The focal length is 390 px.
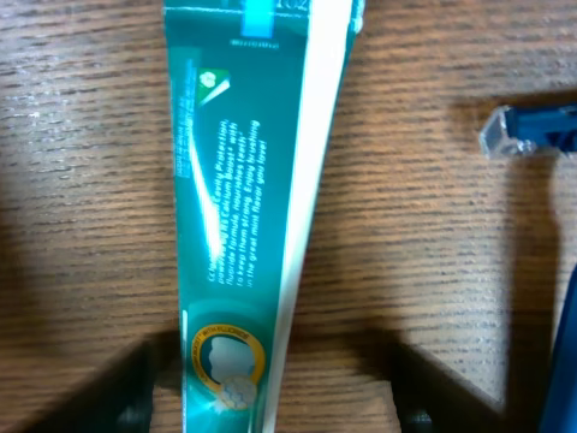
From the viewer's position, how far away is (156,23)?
0.071 metres

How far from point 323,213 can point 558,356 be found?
5.9cm

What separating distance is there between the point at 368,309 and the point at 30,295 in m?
0.079

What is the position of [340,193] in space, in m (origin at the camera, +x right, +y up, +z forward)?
(0.011, 0.005, 0.082)

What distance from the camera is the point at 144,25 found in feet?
0.232

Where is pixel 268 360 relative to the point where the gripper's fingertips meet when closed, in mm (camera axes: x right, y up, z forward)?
(-2, 7, -19)

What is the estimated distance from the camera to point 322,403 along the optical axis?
0.100 metres

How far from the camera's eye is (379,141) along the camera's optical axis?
7.8 centimetres

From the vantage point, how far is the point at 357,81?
74mm

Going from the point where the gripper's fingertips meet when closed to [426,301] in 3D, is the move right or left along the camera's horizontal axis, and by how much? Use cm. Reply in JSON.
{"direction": "right", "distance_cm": 3.3}

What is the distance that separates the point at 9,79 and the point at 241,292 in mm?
61

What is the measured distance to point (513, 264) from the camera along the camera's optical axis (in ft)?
0.286

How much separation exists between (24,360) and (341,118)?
0.315 feet

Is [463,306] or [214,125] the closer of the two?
[214,125]

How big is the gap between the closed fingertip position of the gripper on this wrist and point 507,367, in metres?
0.056

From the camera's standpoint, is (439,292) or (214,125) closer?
(214,125)

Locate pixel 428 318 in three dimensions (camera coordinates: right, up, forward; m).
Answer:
(0.033, -0.024, 0.092)

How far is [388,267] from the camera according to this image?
8.7 centimetres

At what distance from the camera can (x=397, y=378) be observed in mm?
90

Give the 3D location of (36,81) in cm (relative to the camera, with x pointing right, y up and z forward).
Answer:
(-4.9, 2.6, 7.4)

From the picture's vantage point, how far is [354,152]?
0.079m

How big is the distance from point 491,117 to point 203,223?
57 mm

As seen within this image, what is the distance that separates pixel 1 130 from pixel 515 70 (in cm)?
10.1
